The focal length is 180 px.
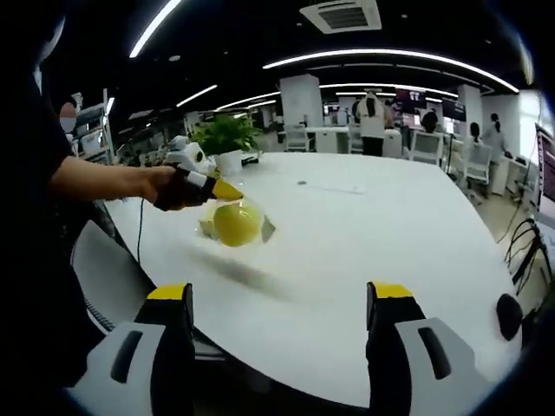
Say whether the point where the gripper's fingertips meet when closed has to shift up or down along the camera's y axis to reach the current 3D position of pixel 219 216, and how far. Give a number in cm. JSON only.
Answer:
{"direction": "up", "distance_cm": 3.6}

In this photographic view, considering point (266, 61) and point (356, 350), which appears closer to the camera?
point (356, 350)

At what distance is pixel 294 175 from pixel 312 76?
552.5 centimetres

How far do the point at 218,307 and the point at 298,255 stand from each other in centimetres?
18.2

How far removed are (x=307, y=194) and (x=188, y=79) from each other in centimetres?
485.4

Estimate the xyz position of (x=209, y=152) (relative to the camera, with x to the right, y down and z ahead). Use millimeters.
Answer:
(-358, -269, 877)

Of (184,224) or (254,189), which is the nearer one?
(184,224)

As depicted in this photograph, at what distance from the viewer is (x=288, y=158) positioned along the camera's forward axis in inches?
45.28

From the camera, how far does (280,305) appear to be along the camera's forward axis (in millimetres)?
251

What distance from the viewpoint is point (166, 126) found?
174.76 inches

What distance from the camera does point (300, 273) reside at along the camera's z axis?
30.8cm

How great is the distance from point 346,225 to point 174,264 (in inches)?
16.23

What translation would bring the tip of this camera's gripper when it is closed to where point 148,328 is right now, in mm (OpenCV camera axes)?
(-69, 0, -76)

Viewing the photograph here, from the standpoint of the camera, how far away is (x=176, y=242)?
1.430 ft

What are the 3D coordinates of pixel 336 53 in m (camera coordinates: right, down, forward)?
(1.227, -3.199, 2.731)

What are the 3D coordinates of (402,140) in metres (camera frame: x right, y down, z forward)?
(2.068, -1.069, 2.412)

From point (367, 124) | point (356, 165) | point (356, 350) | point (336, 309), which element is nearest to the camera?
point (356, 350)

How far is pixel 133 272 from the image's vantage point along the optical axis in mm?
320

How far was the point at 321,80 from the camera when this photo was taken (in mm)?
4952

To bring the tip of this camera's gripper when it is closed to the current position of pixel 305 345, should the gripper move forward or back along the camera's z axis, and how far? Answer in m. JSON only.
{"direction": "forward", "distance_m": 0.057}

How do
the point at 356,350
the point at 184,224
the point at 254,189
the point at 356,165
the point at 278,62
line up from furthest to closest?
the point at 278,62 → the point at 356,165 → the point at 254,189 → the point at 184,224 → the point at 356,350

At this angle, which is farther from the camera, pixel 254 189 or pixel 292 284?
pixel 254 189

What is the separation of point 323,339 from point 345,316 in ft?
0.157

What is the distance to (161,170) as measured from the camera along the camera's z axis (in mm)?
280

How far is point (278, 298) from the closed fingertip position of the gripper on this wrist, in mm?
165

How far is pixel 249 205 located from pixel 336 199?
1.091 feet

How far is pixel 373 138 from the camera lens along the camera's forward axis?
233.5 cm
